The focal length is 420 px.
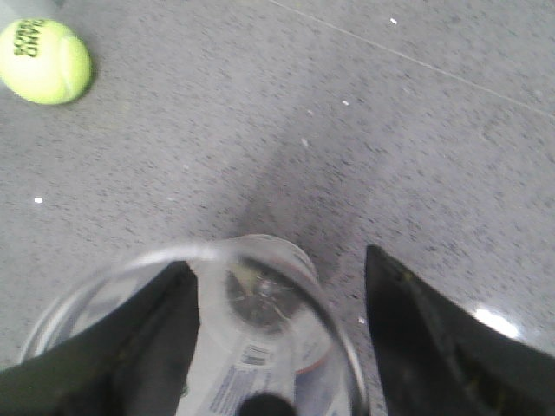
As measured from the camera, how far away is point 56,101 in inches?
14.25

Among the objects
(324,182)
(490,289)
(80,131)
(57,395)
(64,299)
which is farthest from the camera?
(80,131)

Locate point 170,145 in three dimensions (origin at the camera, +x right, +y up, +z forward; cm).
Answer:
(-8.9, 3.6, 35.1)

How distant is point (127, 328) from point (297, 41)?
0.31m

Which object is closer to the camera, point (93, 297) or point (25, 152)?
point (93, 297)

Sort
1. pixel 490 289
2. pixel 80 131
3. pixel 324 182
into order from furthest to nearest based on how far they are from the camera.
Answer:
pixel 80 131 > pixel 324 182 > pixel 490 289

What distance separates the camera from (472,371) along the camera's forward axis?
7.0 centimetres

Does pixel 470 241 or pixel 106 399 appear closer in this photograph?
pixel 106 399

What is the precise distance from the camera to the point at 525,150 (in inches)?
11.33

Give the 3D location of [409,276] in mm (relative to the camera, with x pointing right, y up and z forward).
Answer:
(31, -21, 100)

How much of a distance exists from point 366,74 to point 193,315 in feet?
0.85

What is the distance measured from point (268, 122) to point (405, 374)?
0.858ft

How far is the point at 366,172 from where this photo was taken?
1.010 ft

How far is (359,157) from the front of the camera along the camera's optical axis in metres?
0.31

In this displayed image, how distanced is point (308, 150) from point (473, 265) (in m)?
0.14

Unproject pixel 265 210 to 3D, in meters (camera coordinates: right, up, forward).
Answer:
(-0.009, -0.016, 0.318)

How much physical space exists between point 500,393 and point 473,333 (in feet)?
0.05

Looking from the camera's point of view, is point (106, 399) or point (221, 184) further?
point (221, 184)

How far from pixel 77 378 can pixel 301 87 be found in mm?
297

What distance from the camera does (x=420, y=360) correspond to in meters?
0.09

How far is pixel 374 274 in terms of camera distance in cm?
11.5

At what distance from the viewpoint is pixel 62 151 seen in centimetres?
37.3

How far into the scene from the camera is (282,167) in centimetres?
32.3
